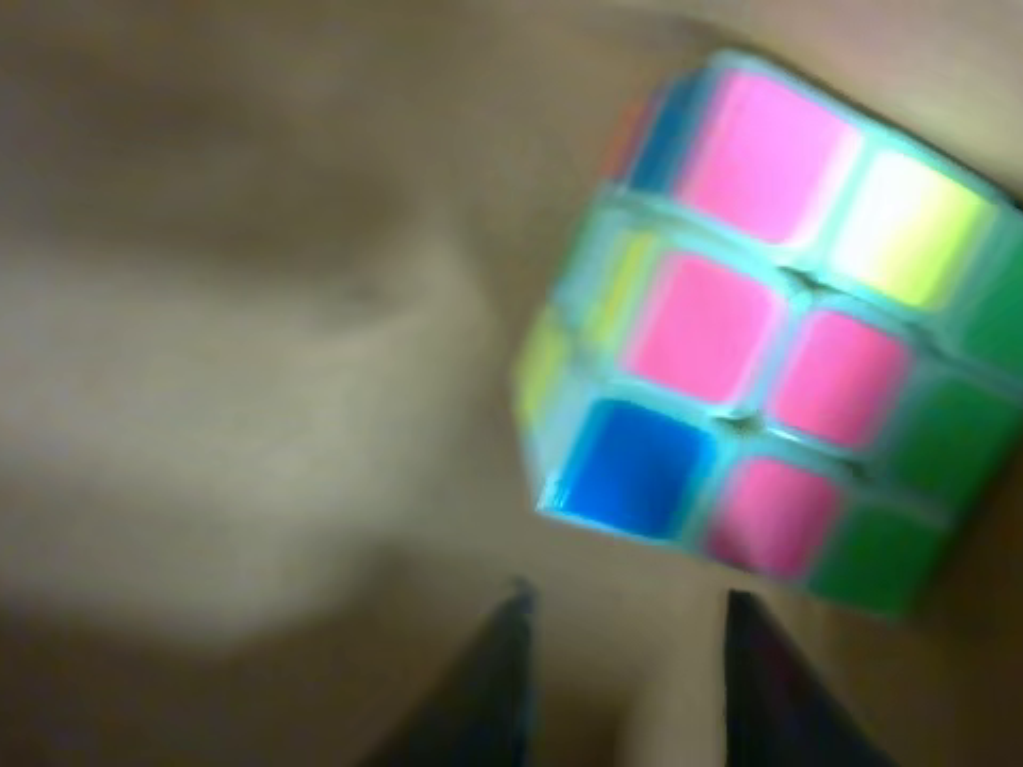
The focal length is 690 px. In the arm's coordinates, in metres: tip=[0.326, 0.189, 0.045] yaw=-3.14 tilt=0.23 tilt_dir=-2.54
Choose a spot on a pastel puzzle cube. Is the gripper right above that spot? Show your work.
Pastel puzzle cube: at (734, 403)
Where the gripper would land: (559, 473)
Error right in the image ≈ 0.016 m
Error up in the image ≈ 0.033 m
Image right, in the arm's axes = (cos(yaw), sin(yaw)) = (cos(-3.14), sin(-3.14)) = (-1.000, -0.002)
Image up, in the arm's axes = (-sin(yaw), cos(yaw)) = (0.002, -1.000)
Move = error right × image right + error up × image up = 0.016 × (-1.000, -0.002) + 0.033 × (0.002, -1.000) = (-0.016, -0.033) m
Target = tip + move = (0.326, 0.189) + (-0.016, -0.033) = (0.310, 0.156) m
Distance to move = √((-0.016)² + (-0.033)²) = 0.037 m
Lined up (within 0.02 m)? 0.037 ≥ 0.02, so no
